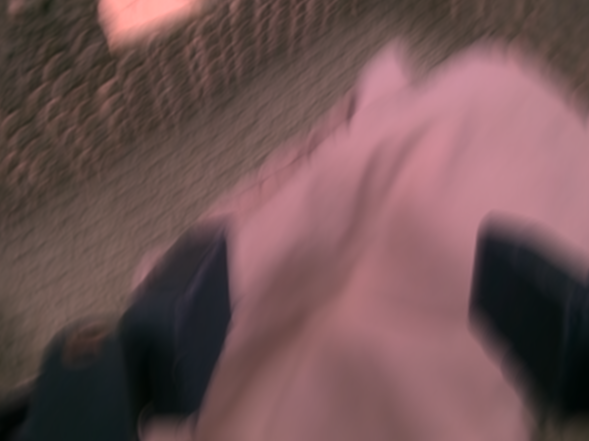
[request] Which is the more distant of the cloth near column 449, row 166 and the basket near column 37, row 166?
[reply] The basket.
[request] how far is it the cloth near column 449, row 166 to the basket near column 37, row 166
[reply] 19.6 centimetres.
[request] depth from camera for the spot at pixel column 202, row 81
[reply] 24.6 centimetres.
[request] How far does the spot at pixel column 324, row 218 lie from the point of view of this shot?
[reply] 15.1 centimetres.
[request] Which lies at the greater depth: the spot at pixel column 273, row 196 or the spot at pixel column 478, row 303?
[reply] The spot at pixel column 273, row 196.
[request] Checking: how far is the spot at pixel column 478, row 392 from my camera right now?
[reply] 13.4 centimetres.
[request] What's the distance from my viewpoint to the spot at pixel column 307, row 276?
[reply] 15.5 centimetres.
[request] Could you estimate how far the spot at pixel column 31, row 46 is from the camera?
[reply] 16.9 centimetres.
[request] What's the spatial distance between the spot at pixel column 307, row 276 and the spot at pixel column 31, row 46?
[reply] 14.1 centimetres.
